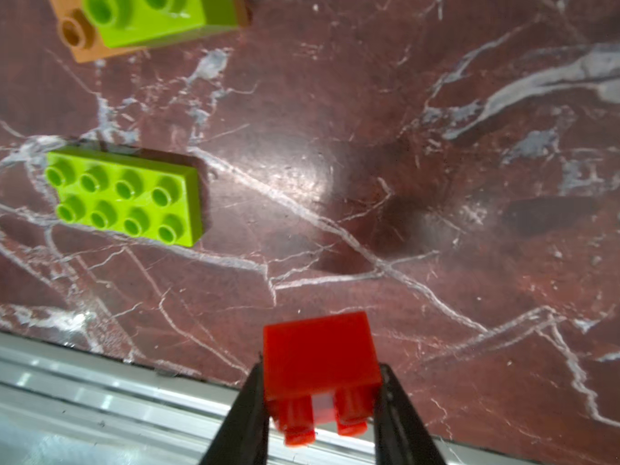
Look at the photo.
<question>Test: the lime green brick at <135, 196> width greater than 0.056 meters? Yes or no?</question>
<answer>No.</answer>
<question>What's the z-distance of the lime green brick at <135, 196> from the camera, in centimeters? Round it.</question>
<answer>Looks like 12 centimeters.</answer>
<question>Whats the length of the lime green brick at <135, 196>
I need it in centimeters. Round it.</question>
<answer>Roughly 6 centimeters.</answer>
